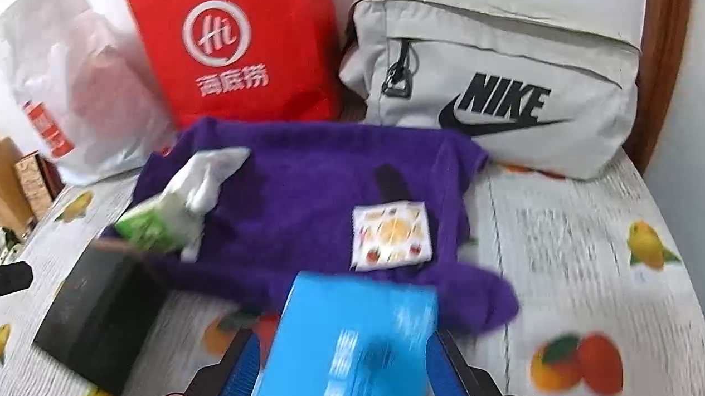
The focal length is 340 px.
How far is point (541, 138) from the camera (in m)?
0.299
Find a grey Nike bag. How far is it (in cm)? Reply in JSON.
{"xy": [493, 92], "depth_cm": 28.8}
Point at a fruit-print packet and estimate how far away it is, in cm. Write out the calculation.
Position in the image: (393, 234)
Endpoints: (353, 240), (429, 229)
Apparent size = sqrt((429 - 353)^2 + (240 - 229)^2) = 77 px
Physical size ≈ 6.2 cm
Depth = focal length * physical size / apparent size = 340 * 6.2 / 77 = 27.4 cm
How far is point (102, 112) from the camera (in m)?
0.345
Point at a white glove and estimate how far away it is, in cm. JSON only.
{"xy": [209, 172], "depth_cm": 30.3}
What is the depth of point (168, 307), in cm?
27.5
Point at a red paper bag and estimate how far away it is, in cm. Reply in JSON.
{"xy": [237, 36], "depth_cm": 32.0}
